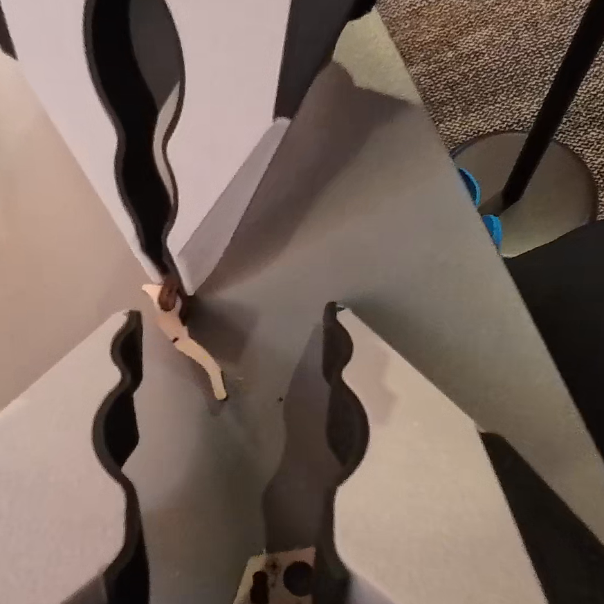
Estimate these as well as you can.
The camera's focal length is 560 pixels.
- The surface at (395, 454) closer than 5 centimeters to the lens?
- no
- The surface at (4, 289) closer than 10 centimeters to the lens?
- no
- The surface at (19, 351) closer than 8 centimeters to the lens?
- no
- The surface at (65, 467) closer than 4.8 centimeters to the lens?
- no
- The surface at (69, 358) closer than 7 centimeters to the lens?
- no
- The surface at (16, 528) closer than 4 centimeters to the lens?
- no
